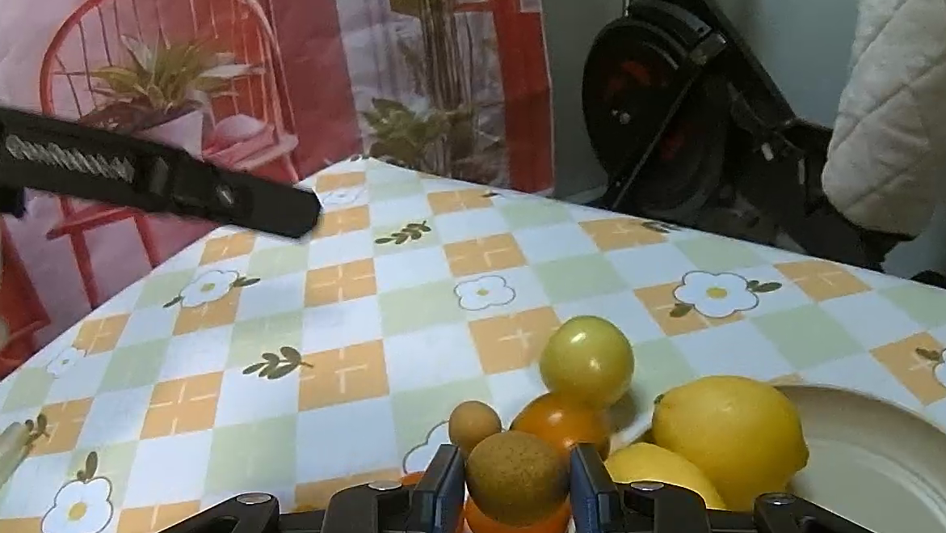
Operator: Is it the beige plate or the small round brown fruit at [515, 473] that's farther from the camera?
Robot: The beige plate.
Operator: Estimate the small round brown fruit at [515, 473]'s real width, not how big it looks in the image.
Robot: 2.3 centimetres.
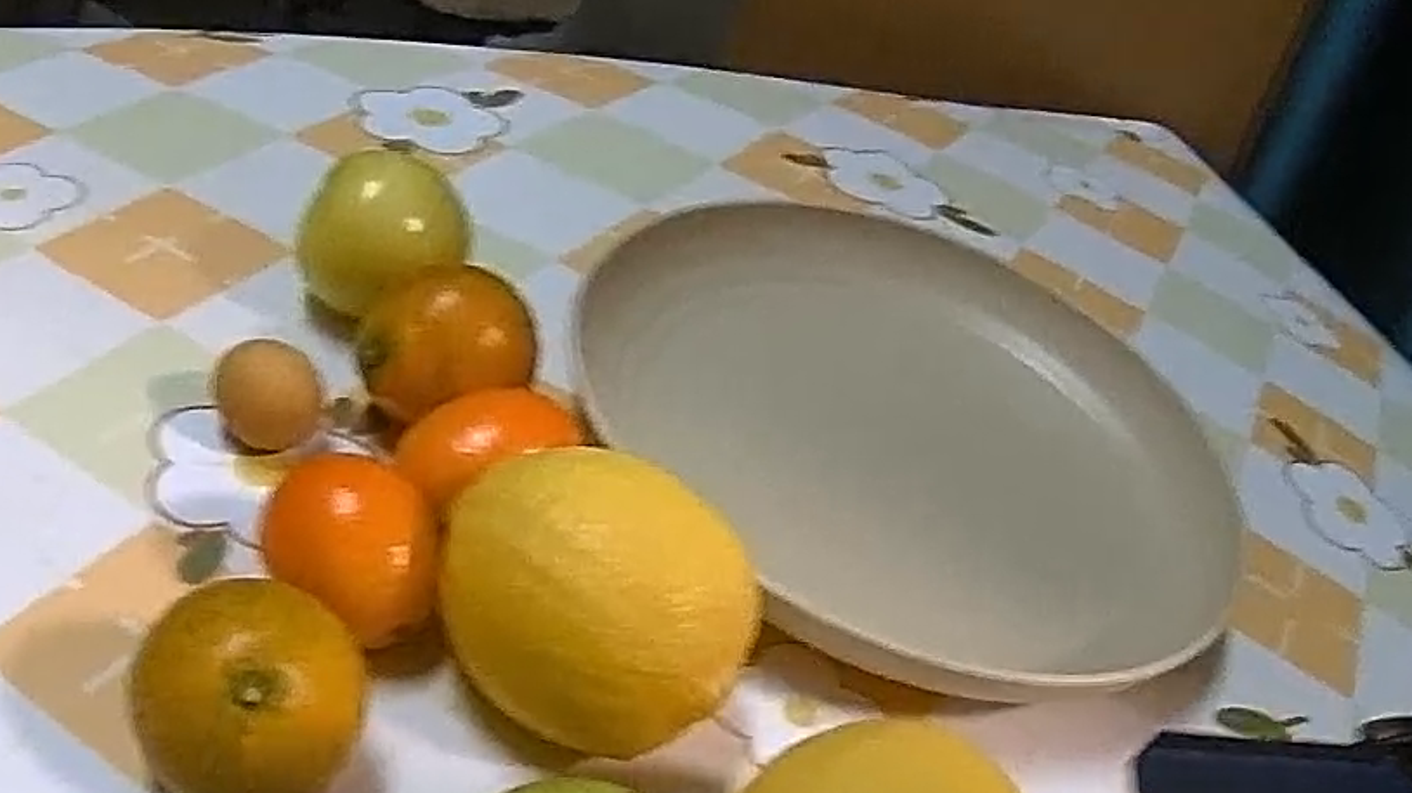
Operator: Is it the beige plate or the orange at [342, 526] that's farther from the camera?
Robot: The beige plate.
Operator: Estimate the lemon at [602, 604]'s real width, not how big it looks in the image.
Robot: 6.2 centimetres.
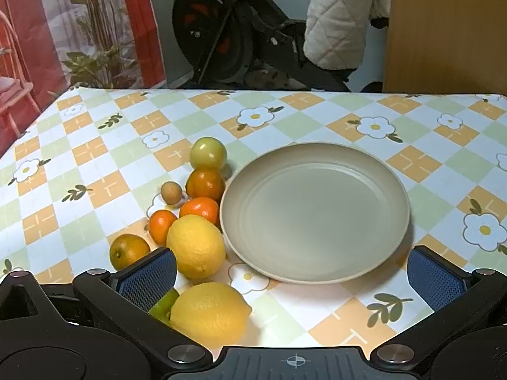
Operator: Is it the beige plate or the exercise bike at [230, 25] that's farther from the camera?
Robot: The exercise bike.
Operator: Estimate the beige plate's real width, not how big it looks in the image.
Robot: 19.3 centimetres.
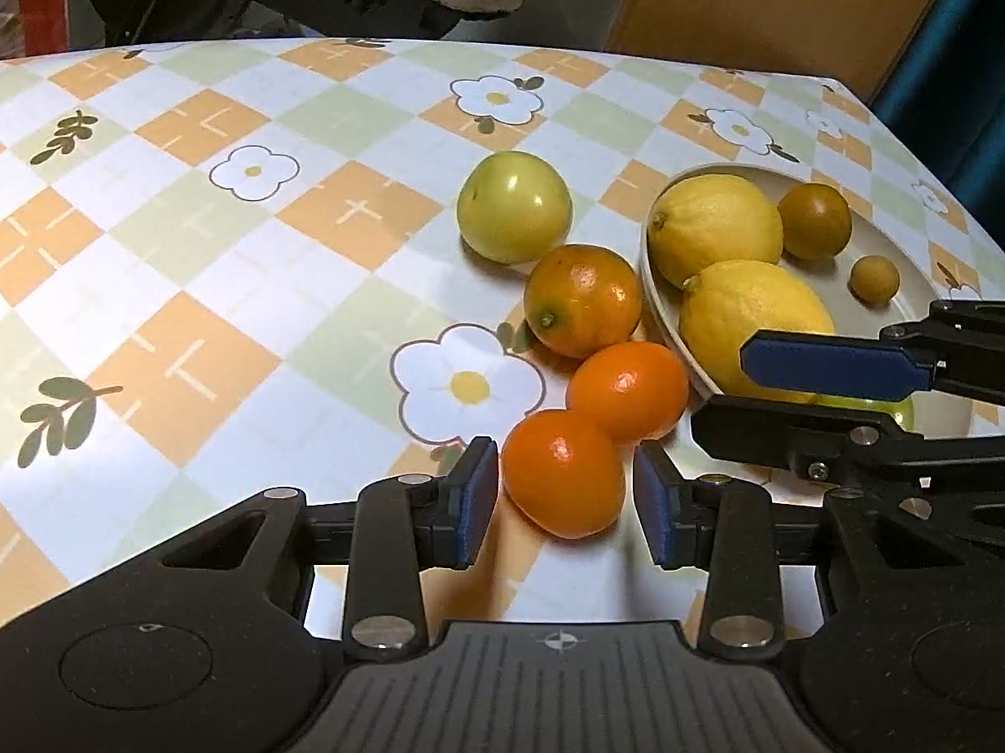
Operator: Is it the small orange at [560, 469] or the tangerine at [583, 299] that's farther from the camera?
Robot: The tangerine.
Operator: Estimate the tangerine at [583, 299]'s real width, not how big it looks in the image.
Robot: 4.3 centimetres.
